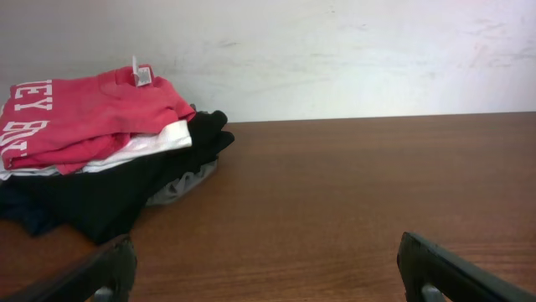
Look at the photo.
the white garment near <160, 142> distance along gripper axis - 9.9 in
distance from fingertips to the black garments near <101, 193> - 11.9 in
the white block lettering near <21, 126> horizontal side vs hand - left
the white garment near <160, 142> lateral side - left
fingertip distance (the folded red-orange cotton T-shirt near <85, 118>) - 13.7 in
